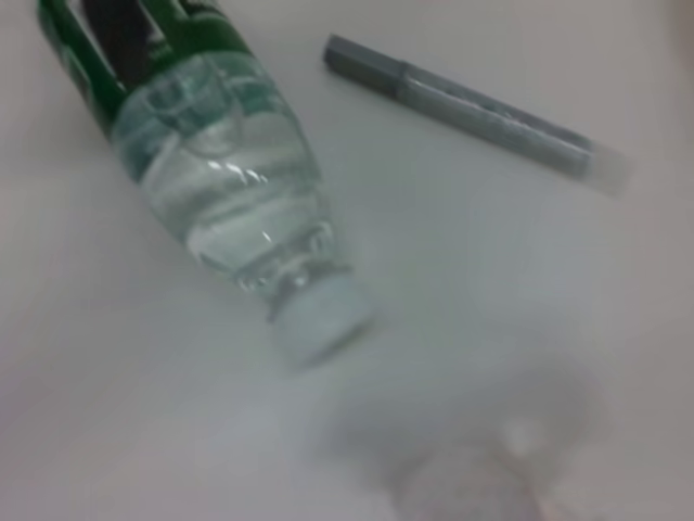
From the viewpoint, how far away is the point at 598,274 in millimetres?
254

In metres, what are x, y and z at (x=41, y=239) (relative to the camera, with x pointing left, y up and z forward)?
(0.118, 0.009, 0.250)

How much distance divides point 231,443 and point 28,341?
8.3 cm

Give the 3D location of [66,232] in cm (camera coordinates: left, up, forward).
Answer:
(10.9, 1.1, 25.1)

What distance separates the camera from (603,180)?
26.5 cm

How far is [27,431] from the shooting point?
0.232m

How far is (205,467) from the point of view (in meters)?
0.231

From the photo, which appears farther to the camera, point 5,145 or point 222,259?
point 5,145

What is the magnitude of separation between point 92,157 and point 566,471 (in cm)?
21.3

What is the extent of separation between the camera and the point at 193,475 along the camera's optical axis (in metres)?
0.230

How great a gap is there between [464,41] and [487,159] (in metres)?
0.054

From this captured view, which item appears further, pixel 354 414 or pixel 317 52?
pixel 317 52

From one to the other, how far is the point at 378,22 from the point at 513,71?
0.060 m

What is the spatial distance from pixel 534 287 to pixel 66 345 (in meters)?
0.175

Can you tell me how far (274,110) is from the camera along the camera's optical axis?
8.62 inches

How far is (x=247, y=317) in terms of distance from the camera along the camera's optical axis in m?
0.245

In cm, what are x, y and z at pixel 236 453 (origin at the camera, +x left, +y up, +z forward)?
(4.1, -6.7, 23.2)

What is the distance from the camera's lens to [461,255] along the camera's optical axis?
0.254 metres

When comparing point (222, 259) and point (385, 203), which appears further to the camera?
point (385, 203)

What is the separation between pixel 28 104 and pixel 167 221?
9.6cm

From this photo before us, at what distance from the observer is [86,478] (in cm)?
22.8
